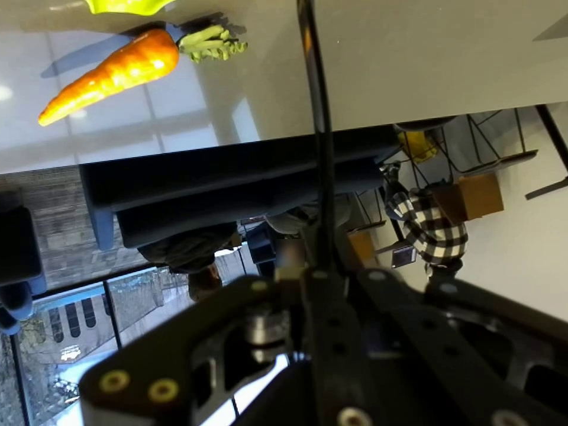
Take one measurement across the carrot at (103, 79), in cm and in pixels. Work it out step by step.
Actual span: about 12.9 cm
Edge pixels: (44, 109), (175, 43)
Apparent span = sqrt((175 - 44)^2 + (109 - 43)^2) = 147 px
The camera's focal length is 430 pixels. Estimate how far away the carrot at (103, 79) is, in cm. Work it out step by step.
Distance = focal length * actual span / apparent span = 430 * 12.9 / 147 = 37.7 cm
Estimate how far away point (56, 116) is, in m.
0.387
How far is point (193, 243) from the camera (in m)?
2.157
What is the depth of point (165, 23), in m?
0.393
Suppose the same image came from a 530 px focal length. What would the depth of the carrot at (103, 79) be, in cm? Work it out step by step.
Distance = focal length * actual span / apparent span = 530 * 12.9 / 147 = 46.5 cm
